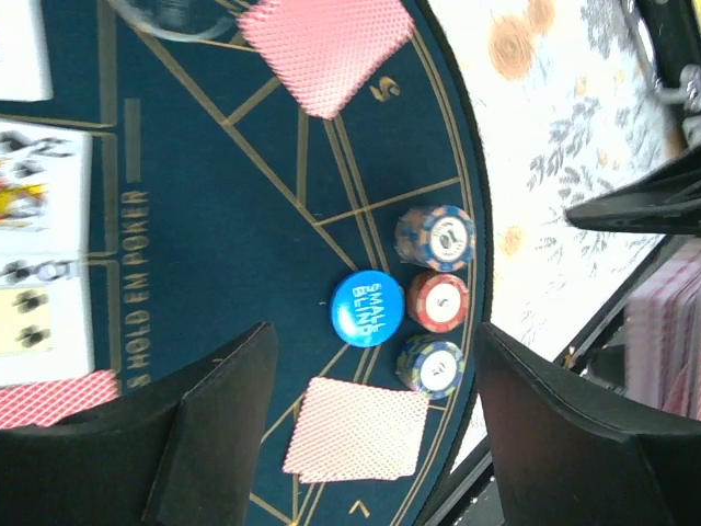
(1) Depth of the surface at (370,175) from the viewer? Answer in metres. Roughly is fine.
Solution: 0.30 metres
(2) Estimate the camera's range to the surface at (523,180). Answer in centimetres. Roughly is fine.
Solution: 35 centimetres
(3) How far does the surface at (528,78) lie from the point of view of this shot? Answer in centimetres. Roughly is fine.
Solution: 34 centimetres
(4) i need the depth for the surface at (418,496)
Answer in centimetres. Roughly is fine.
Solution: 34 centimetres
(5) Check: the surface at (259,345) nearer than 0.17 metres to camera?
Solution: yep
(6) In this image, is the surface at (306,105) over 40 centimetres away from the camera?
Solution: nope
